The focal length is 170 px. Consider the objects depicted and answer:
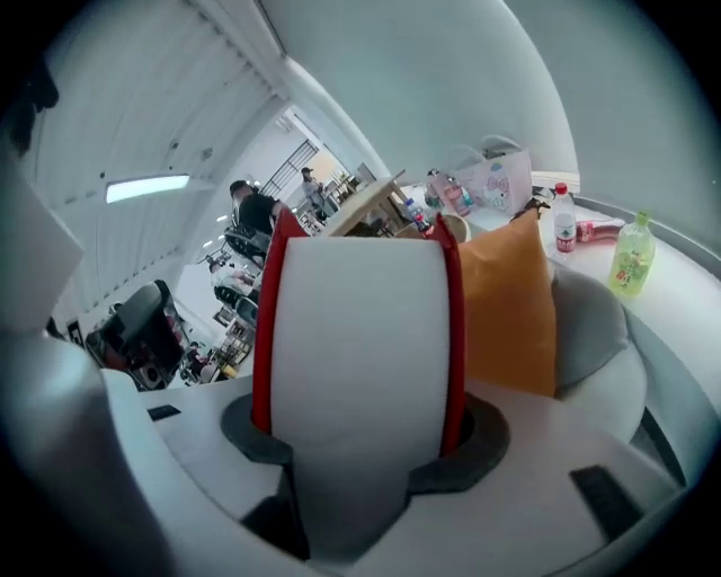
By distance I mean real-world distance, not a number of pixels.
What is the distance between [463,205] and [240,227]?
149.5cm

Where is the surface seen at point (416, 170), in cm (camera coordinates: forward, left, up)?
(126.9, -48.3, 97.5)

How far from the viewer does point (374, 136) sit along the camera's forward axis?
1334 mm

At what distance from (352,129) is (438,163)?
3.734 ft

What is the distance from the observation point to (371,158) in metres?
1.64

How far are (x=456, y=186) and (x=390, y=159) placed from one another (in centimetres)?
106.3

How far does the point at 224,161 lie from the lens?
2133 millimetres

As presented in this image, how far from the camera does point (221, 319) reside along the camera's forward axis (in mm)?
4344

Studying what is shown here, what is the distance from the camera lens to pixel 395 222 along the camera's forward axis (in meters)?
2.35

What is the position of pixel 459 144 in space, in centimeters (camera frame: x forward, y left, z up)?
(66.1, -51.4, 72.3)

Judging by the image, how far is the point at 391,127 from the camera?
1.02m

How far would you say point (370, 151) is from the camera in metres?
1.59

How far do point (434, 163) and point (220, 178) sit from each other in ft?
11.54

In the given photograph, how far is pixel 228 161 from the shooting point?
215.3cm

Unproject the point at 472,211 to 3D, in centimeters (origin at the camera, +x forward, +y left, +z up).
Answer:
(78.7, -61.3, 39.5)

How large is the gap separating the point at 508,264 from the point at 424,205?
1.20 m

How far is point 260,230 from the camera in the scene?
113.4cm
